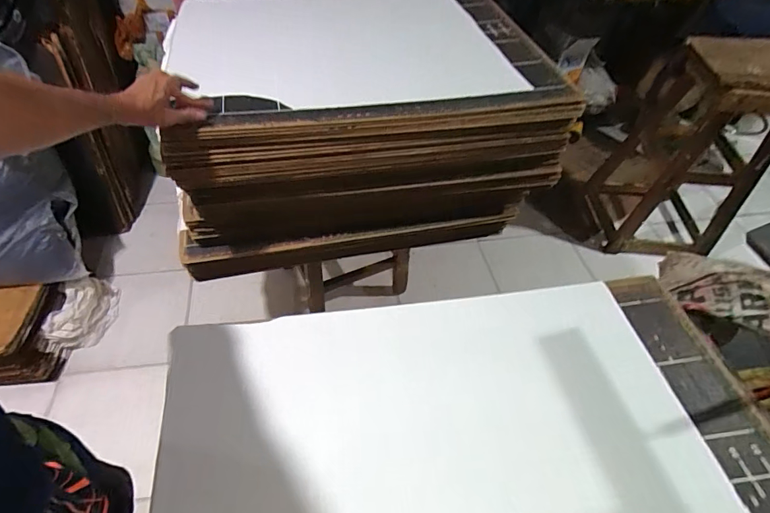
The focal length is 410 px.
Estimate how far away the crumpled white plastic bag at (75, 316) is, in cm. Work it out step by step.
Opposite edges: (102, 280), (60, 355)
Real span ≈ 30.7 cm
Apparent span = √((102 - 60)² + (355 - 280)²) = 86 px
Depth = focal length · real span / apparent span = 410 · 30.7 / 86 = 146.4 cm
